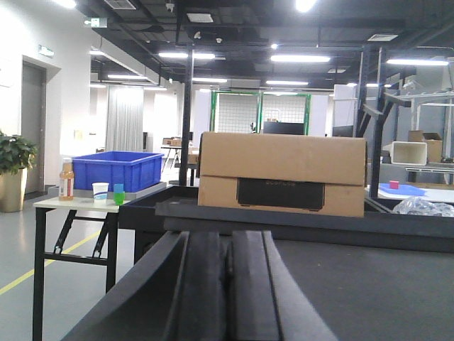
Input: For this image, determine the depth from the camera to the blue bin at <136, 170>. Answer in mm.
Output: ~1678 millimeters
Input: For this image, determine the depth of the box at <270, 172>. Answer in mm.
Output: ~999 millimeters
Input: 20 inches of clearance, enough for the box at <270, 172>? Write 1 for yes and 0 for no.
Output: 1
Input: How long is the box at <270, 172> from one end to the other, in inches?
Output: ~17.7 inches
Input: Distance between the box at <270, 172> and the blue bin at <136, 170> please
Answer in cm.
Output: ~86.5 centimeters
